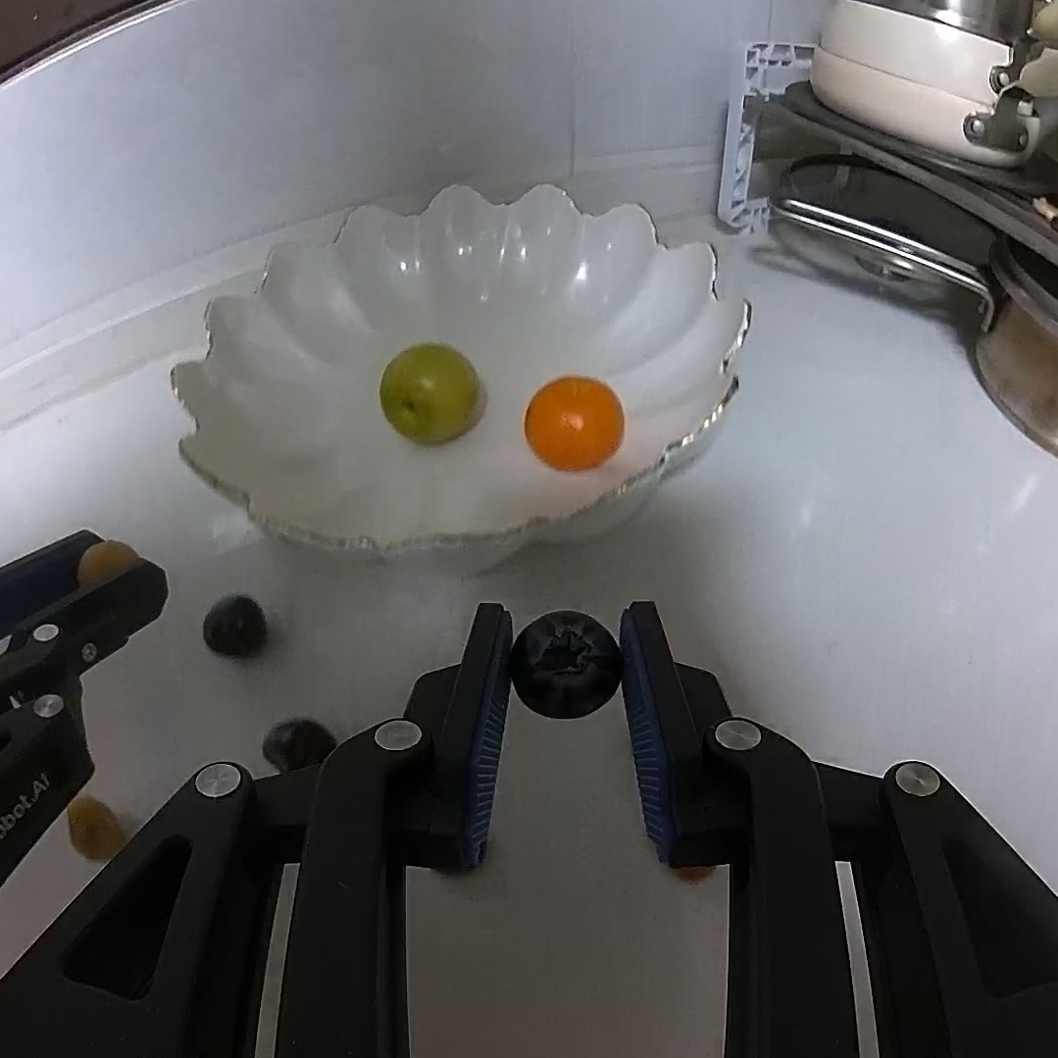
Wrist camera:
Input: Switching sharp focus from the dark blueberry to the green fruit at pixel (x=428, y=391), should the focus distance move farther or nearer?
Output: farther
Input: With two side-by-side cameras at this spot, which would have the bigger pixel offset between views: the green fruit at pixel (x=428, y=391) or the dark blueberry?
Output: the dark blueberry
